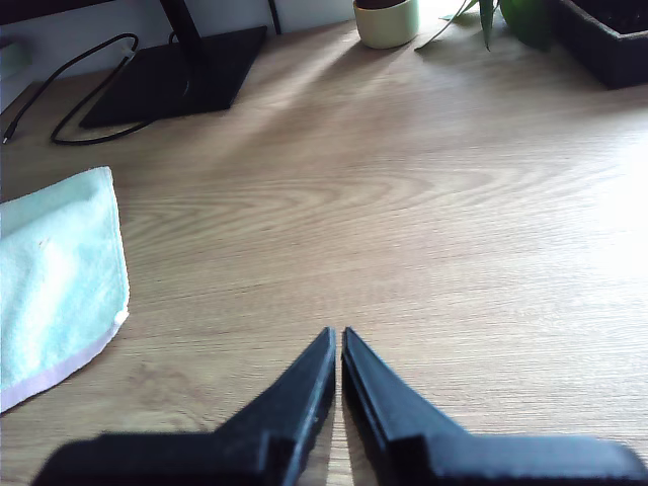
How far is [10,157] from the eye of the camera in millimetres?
497

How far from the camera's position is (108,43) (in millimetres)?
588

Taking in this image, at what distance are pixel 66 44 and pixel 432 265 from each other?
23.23 inches

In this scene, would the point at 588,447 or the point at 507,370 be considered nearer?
the point at 588,447

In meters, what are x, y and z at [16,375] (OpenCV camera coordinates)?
(-0.186, 0.077, 0.272)

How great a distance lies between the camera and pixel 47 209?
0.369 meters

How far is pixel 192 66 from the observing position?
0.526 meters

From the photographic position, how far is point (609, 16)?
37.4cm

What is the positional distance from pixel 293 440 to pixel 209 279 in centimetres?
24.0

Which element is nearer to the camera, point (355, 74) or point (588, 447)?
point (588, 447)

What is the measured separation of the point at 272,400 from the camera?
8.8cm

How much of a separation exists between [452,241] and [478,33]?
0.884ft

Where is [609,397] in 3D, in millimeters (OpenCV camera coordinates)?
(118, 65, 195)

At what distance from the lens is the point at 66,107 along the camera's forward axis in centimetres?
55.5

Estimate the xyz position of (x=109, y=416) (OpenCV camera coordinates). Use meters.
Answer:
(-0.118, 0.092, 0.247)

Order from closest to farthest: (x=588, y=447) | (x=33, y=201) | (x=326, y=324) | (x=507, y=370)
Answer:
(x=588, y=447)
(x=507, y=370)
(x=326, y=324)
(x=33, y=201)

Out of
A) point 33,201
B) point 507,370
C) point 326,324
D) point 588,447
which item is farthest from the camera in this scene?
point 33,201

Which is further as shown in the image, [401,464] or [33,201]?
[33,201]

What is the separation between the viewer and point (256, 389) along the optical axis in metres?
0.237

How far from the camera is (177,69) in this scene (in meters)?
0.531

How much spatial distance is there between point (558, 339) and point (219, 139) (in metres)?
0.323

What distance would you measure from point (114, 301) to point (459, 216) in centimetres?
22.9

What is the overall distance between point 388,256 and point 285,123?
0.637 feet
